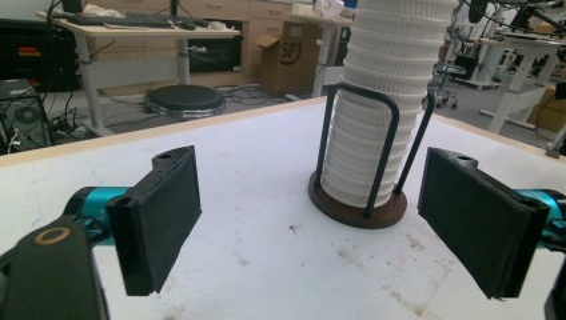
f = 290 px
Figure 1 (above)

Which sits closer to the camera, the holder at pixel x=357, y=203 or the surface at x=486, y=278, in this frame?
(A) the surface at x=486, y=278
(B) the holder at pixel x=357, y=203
A
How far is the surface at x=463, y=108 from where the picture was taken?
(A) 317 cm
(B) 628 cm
A
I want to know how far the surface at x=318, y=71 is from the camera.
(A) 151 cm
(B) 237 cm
B
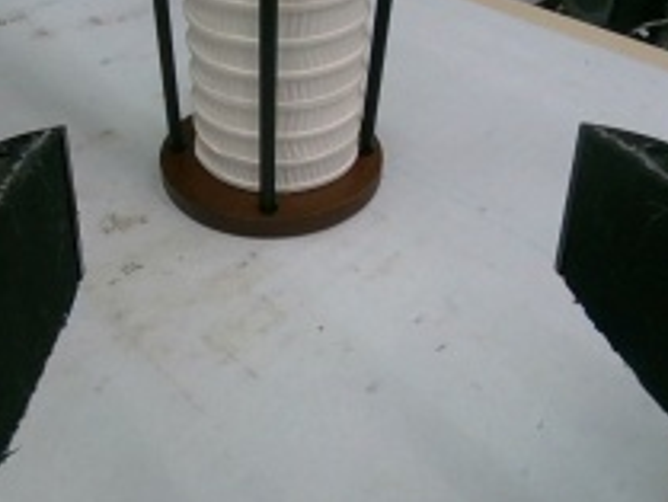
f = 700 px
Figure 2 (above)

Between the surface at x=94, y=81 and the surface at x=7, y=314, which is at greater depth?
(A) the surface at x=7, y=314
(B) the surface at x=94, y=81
B
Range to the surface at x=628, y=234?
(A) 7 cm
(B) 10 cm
B
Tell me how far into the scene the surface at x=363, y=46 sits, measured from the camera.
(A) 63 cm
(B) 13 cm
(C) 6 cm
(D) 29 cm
D
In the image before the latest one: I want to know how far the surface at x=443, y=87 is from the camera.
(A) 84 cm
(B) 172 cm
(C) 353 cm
C
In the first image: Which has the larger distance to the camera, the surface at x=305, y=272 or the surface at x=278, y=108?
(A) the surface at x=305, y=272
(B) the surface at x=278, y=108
B
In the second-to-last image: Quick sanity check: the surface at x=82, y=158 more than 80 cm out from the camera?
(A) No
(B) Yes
A
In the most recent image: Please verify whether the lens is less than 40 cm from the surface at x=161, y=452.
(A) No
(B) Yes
B
